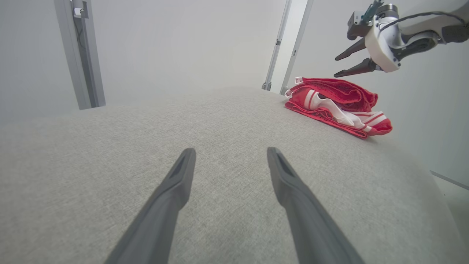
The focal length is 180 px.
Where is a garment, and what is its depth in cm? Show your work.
Position in the image: (331, 100)
Edges: (295, 86), (390, 124)
Apparent span = √((390 − 295)² + (124 − 86)²) = 102 px
Physical span ≈ 17.1 cm
Distance = focal length × physical span ÷ apparent span = 180 × 17.1 ÷ 102 = 30.2 cm
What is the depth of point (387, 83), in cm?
83.9
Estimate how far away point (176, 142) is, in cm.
18.3
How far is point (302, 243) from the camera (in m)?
0.062
